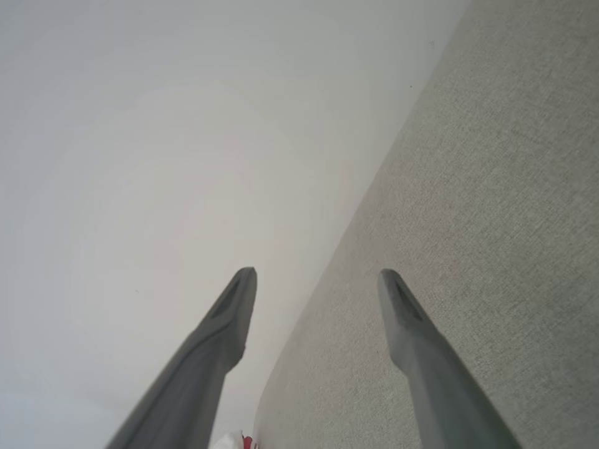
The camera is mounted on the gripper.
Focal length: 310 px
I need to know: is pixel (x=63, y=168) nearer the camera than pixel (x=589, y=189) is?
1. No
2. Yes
1
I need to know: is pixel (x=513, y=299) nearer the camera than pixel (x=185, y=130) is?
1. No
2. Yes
2
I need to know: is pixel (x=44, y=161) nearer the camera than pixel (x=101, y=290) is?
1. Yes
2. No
1
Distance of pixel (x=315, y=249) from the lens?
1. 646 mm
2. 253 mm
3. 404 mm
1
